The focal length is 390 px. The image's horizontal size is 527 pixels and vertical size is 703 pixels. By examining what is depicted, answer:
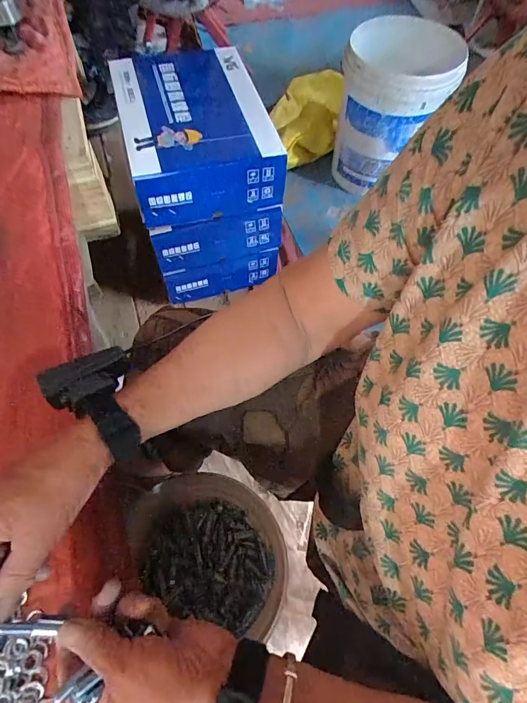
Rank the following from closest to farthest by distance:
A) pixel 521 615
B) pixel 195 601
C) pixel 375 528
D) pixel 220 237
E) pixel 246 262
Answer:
pixel 521 615, pixel 375 528, pixel 195 601, pixel 220 237, pixel 246 262

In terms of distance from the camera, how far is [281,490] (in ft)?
1.670

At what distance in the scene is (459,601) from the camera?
23.8cm

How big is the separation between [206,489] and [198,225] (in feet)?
1.704

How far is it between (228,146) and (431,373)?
648mm

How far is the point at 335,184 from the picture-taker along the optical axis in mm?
1215

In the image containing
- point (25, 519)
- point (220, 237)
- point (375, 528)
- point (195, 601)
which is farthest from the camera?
point (220, 237)

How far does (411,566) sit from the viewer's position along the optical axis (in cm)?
29.8

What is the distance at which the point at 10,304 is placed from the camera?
45.7 cm

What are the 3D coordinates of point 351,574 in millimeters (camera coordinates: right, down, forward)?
(82, 207, 366)

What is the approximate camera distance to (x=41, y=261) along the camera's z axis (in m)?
0.475

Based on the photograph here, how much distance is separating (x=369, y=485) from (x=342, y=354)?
0.160 metres

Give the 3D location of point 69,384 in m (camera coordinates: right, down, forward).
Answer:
(-0.157, 0.027, 0.319)

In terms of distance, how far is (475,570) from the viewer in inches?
9.12

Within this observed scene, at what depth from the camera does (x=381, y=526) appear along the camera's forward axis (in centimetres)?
32.2

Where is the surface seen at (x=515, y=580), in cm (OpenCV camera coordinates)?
(13.5, 12.3, 21.1)

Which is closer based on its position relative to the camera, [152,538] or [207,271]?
[152,538]

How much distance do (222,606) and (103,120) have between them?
1361 mm

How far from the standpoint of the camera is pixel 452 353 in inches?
9.55

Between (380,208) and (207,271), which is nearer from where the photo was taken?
(380,208)

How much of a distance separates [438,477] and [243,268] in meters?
0.784

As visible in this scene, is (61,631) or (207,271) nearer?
(61,631)

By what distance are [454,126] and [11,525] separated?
0.374 m
